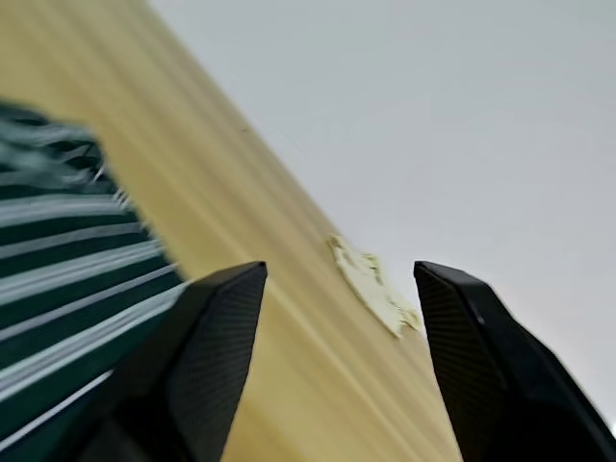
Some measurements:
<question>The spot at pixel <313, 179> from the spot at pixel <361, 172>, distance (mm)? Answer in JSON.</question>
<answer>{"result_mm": 96}</answer>
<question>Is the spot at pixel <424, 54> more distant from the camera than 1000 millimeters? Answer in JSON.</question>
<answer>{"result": false}</answer>
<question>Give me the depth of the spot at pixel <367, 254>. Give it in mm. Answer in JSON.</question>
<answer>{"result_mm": 599}</answer>
